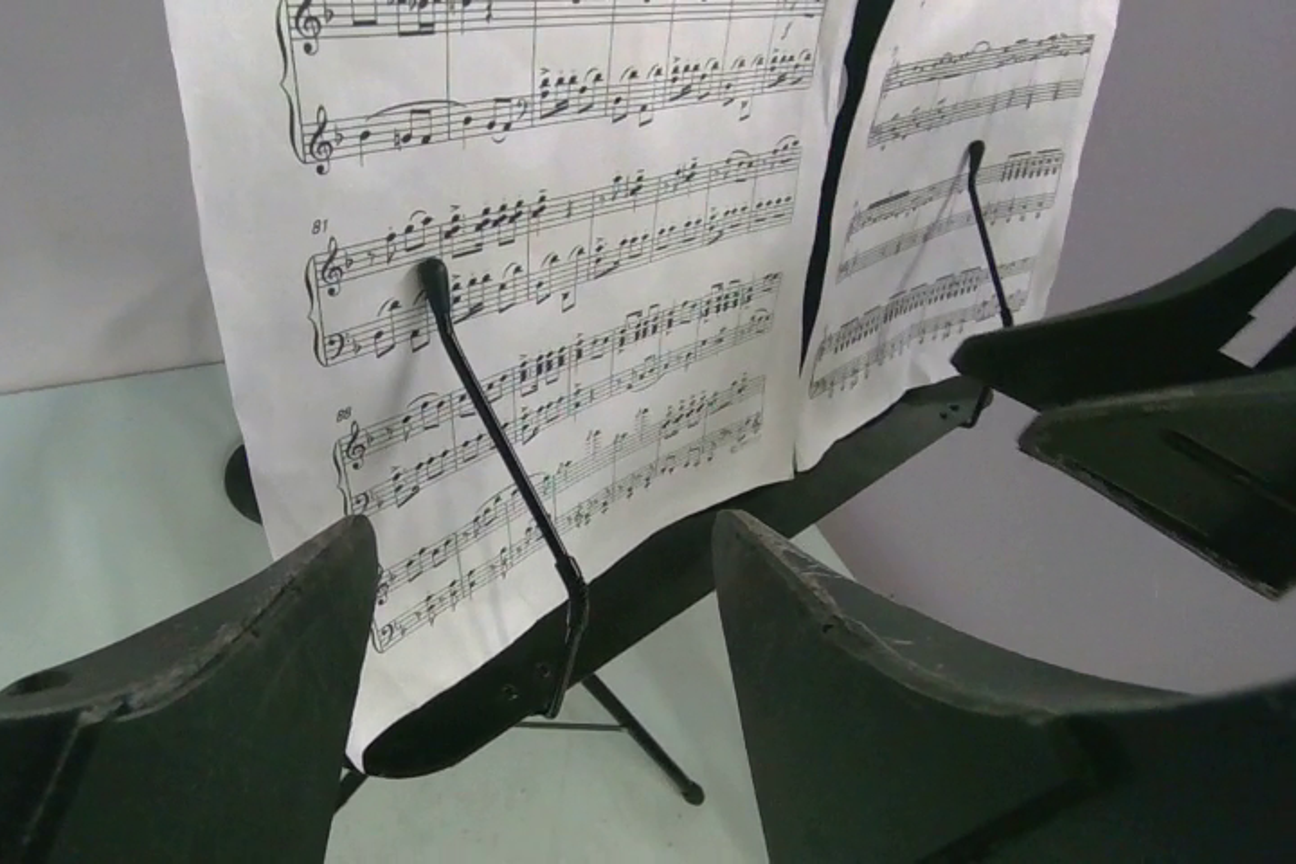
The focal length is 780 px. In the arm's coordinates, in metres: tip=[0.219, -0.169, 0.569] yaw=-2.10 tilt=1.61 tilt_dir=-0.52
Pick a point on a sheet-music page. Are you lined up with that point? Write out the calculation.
Sheet-music page: at (985, 67)
Going straight down, the gripper lands at: (440, 710)
Gap right in the image ≈ 0.173 m
Gap up in the image ≈ 0.229 m
Image right, in the arm's axes = (cos(yaw), sin(yaw)) = (cos(-2.10), sin(-2.10)) = (-0.505, -0.863)
Image up, in the arm's axes = (-sin(yaw), cos(yaw)) = (0.863, -0.505)
Move = gap right · image right + gap up · image up = 0.173 · (-0.505, -0.863) + 0.229 · (0.863, -0.505) = (0.110, -0.265) m
Target = tip + move = (0.219, -0.169) + (0.110, -0.265) = (0.329, -0.434) m
Length of the move = √(0.110² + (-0.265)²) = 0.287 m
Lined up (within 0.02 m)? 0.287 ≥ 0.02, so no
